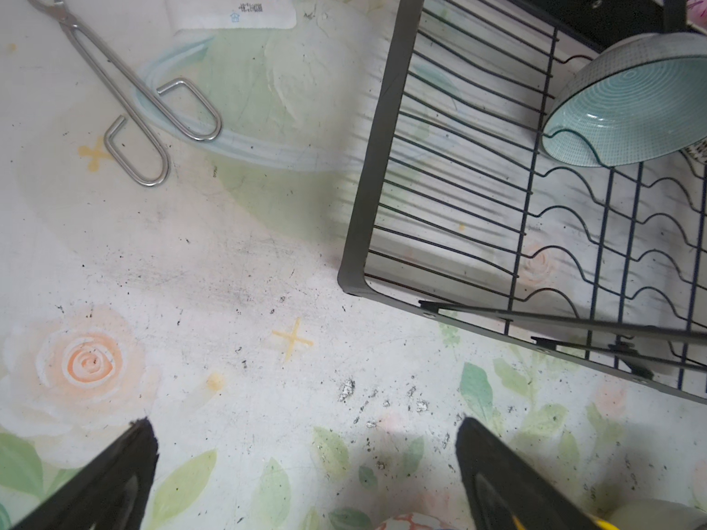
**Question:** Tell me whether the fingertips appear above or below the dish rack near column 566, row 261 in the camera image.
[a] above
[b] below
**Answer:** [b] below

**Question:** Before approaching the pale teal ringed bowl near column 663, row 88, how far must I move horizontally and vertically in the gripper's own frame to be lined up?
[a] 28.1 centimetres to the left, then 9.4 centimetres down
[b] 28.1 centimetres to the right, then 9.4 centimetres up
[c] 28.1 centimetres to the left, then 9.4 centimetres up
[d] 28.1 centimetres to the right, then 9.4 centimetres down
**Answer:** [b] 28.1 centimetres to the right, then 9.4 centimetres up

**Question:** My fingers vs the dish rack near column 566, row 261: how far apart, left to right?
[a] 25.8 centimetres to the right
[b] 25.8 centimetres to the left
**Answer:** [a] 25.8 centimetres to the right

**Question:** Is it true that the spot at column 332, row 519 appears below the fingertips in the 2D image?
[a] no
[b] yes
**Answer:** [b] yes

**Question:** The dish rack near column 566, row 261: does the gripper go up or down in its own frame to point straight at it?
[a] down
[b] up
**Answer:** [a] down

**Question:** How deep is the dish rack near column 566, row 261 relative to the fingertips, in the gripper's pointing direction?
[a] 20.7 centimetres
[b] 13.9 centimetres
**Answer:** [a] 20.7 centimetres

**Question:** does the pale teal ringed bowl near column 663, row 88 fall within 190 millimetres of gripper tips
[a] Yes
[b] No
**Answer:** [b] No

